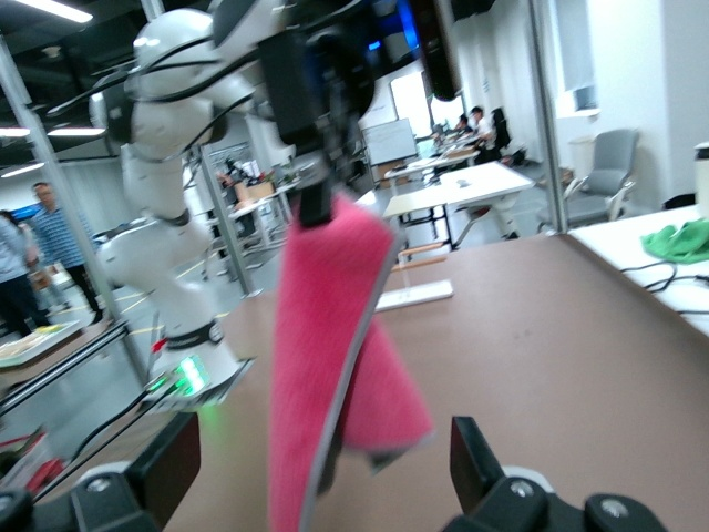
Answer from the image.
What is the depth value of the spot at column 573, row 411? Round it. It's roughly 62 centimetres from the lens.
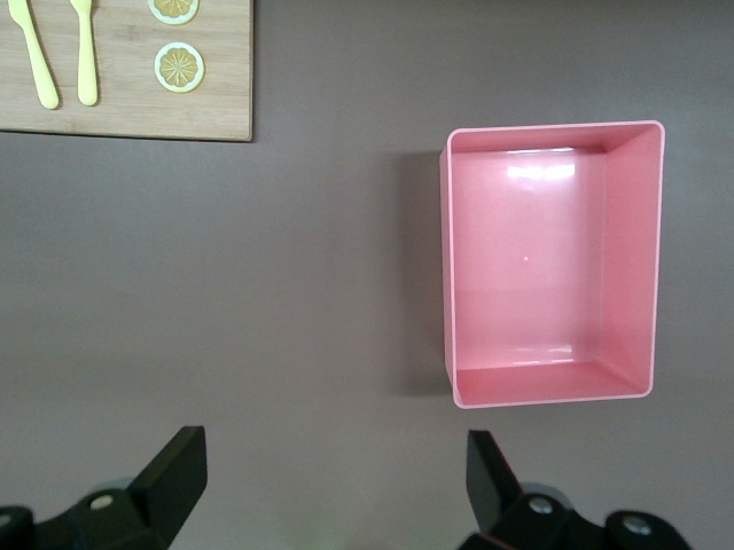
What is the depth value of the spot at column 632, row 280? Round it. It's roughly 54 centimetres from the lens.
